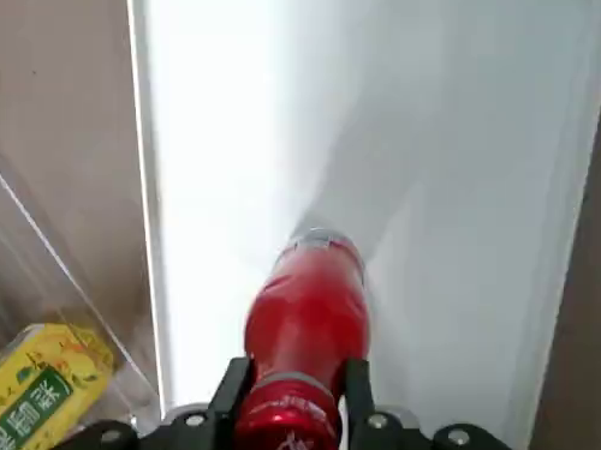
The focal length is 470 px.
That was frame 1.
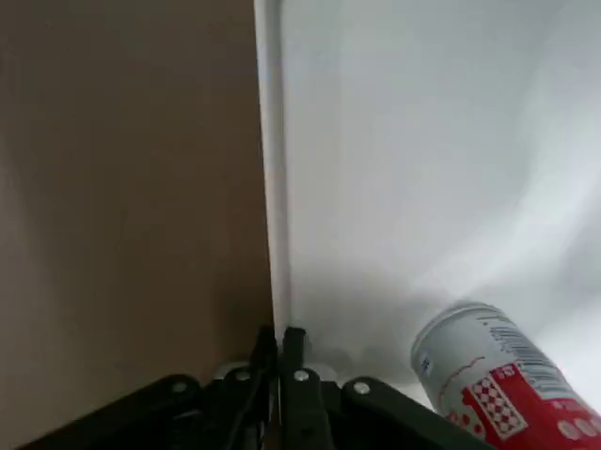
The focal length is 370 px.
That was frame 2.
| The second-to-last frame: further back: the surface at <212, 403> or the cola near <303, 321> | The cola near <303, 321>. |
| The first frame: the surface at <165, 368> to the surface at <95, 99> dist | 18.6 cm. |
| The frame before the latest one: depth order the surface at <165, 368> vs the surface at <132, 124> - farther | The surface at <165, 368>. |
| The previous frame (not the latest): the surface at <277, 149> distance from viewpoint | 28.6 cm. |
